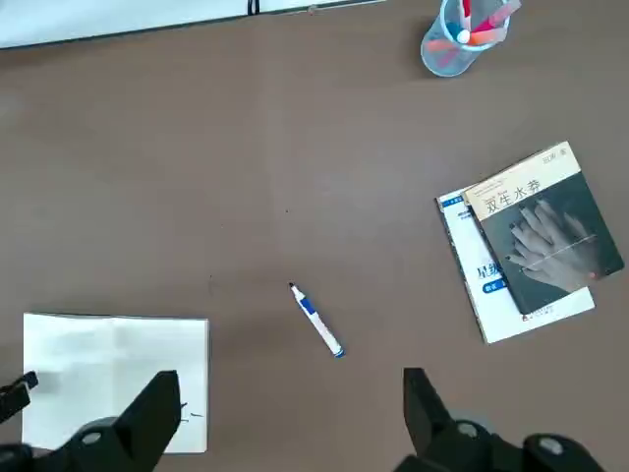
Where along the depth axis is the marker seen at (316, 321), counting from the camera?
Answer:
23.0 in
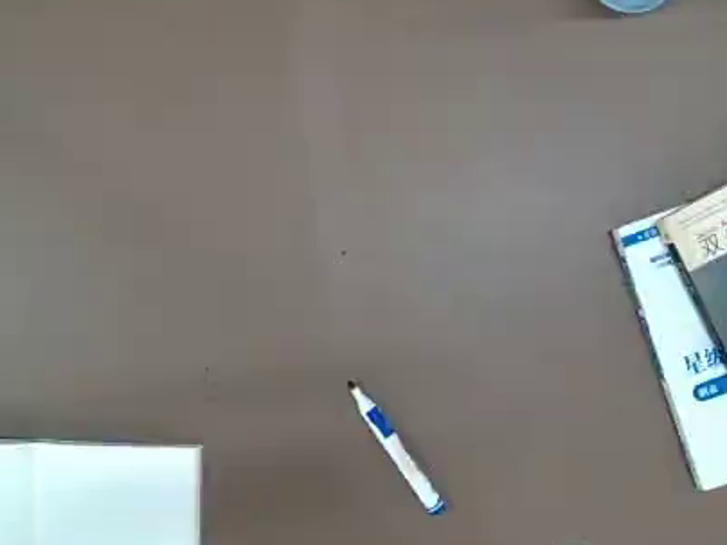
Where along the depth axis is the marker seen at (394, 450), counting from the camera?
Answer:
23.2 in
